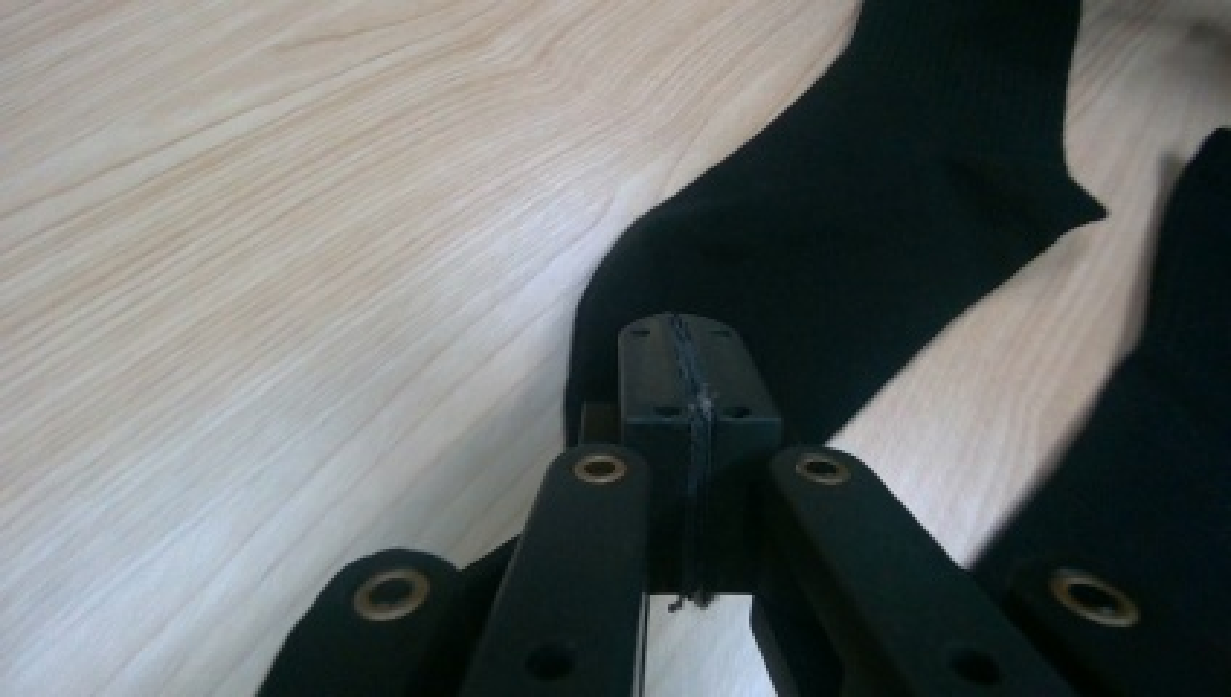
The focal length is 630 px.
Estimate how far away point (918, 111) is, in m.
0.196
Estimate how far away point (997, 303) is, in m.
0.173
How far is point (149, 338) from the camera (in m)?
0.134
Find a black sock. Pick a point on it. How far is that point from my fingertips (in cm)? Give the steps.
Where the fingertips would meet: pixel (669, 391), depth ≈ 11.4 cm
Black sock: pixel (898, 193), depth ≈ 17.9 cm
Forward = object depth - fingertip depth = 17.9 - 11.4 = 6.5 cm
Right of the fingertips ≈ 7.1 cm
Down from the fingertips ≈ -5.2 cm
Distance = sqrt(forward^2 + right^2 + down^2) = sqrt(6.5^2 + 7.1^2 + (-5.2)^2) = 10.9 cm
